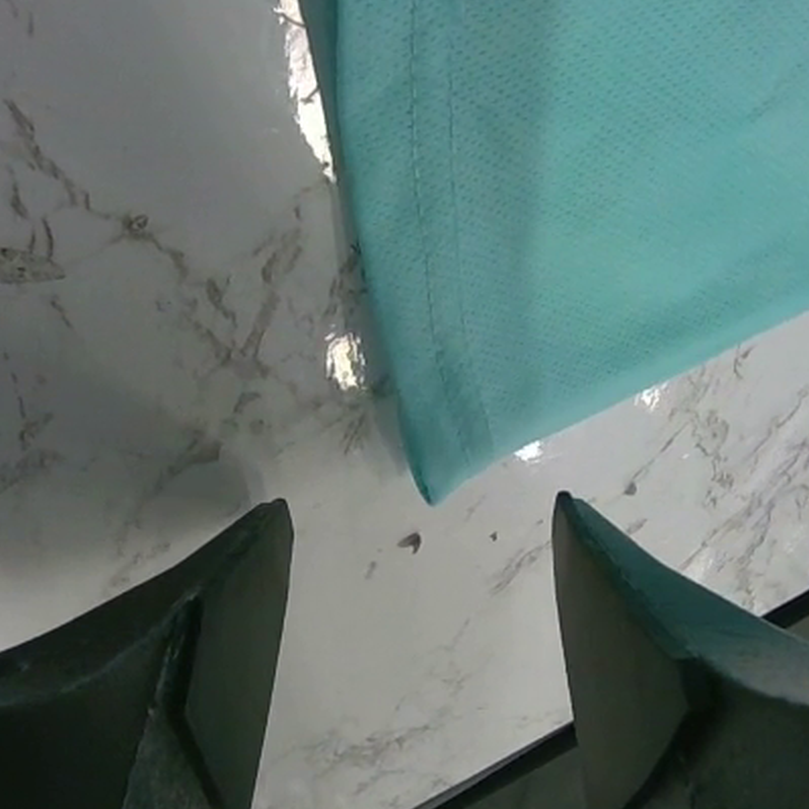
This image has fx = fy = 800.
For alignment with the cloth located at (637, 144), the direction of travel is right.
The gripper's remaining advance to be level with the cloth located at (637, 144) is 4 cm.
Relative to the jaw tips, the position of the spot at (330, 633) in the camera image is lower.
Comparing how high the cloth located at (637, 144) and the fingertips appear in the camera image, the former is higher.
